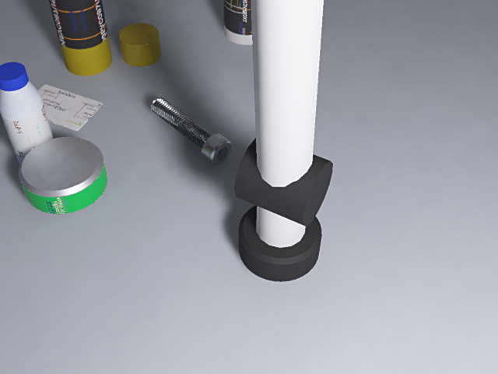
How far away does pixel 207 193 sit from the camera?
65.5cm

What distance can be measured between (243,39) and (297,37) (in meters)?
0.458

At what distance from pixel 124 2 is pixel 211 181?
0.380 m

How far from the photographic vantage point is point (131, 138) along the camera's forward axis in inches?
28.00

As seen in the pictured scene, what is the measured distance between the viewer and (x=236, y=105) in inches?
29.61

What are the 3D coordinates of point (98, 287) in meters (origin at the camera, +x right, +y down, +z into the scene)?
(-0.139, 0.092, 0.576)

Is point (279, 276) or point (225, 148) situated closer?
point (279, 276)

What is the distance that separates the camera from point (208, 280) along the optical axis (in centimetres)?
58.2

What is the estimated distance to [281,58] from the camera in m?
0.399

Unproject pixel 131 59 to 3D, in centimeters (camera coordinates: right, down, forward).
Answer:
(-14.9, -16.2, 79.4)

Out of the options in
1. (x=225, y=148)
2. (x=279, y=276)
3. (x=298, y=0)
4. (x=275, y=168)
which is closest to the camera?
(x=298, y=0)

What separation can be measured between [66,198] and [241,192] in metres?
0.195

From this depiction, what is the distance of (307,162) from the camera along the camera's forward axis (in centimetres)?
49.2

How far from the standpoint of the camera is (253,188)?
0.515 meters

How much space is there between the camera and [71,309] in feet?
1.835

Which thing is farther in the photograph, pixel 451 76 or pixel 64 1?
pixel 451 76

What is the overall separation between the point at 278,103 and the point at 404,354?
25.1cm
